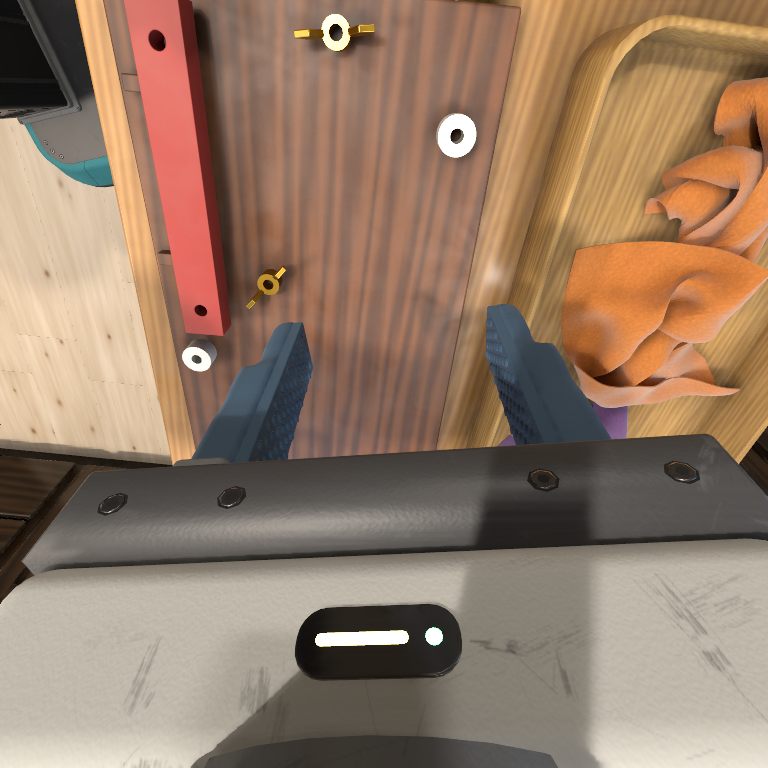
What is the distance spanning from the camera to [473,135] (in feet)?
0.997

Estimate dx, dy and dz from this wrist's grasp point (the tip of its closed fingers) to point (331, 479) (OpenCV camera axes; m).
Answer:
(-0.013, 0.033, -0.088)

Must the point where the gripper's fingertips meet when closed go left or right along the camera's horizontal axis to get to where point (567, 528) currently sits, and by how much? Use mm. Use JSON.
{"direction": "right", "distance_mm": 21}

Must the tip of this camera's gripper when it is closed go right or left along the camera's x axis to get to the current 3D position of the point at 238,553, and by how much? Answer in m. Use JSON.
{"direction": "left", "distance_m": 0.026}

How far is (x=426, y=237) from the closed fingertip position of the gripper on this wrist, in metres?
0.222

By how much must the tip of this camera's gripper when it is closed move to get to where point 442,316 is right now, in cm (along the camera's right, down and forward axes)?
(4.8, -4.3, 23.3)

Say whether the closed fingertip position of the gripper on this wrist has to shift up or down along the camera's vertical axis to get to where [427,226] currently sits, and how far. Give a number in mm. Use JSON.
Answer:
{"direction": "up", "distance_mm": 108}

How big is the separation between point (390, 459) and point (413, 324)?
33.2 cm

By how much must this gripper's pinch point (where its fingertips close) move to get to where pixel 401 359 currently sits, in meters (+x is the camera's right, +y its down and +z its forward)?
(0.012, -0.006, 0.259)

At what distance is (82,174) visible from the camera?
93.5cm

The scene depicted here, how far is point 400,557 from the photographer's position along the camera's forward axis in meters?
0.061

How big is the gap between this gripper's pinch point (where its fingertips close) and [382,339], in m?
0.249

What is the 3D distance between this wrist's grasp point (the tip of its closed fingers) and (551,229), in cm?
20.1

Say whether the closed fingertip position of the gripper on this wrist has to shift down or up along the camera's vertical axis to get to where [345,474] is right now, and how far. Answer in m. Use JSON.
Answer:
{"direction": "down", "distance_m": 0.032}

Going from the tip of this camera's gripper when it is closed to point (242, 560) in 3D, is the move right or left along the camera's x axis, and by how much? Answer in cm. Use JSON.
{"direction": "left", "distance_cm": 2.5}

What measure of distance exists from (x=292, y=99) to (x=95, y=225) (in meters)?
1.214

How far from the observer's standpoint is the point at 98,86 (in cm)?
31.6

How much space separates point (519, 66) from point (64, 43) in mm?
915

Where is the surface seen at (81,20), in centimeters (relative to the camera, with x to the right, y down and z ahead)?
(-20.1, -24.2, 29.6)

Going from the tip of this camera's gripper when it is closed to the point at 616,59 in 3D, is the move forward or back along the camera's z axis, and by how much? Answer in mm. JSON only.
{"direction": "forward", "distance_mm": 85}
